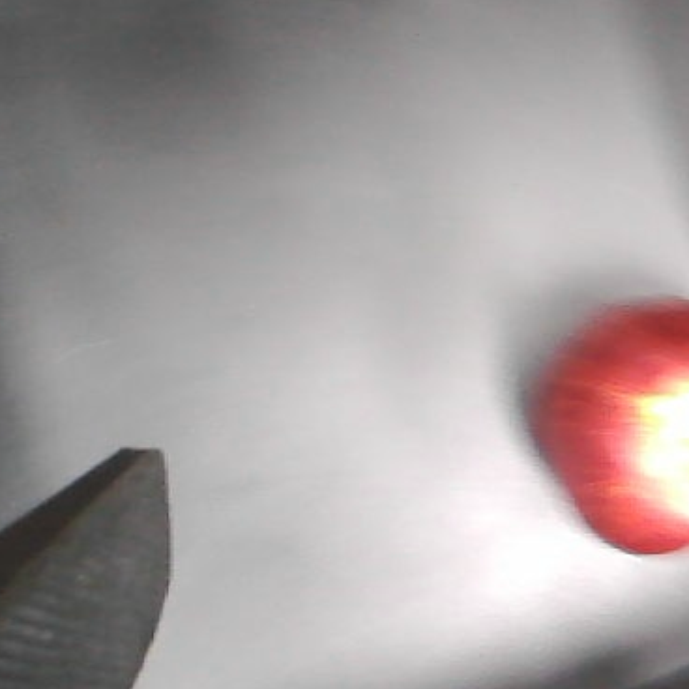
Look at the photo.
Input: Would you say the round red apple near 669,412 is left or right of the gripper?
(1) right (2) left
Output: 1
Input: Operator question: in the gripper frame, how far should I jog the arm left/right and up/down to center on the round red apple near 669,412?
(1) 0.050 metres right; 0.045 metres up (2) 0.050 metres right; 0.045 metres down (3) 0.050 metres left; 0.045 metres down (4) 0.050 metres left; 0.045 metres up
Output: 2
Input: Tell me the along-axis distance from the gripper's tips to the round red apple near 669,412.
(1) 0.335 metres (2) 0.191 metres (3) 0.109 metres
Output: 3
